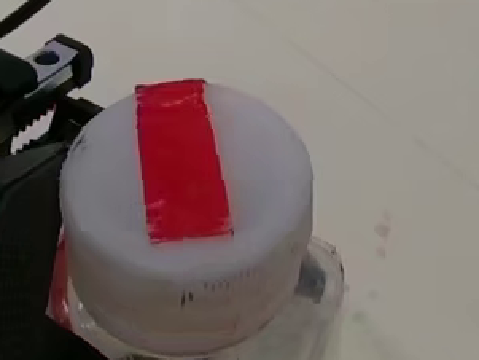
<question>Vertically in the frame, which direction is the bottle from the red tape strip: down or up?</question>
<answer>Down.</answer>
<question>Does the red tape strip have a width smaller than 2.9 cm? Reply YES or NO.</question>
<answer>YES.</answer>
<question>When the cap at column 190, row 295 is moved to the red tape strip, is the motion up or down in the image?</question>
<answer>Up.</answer>
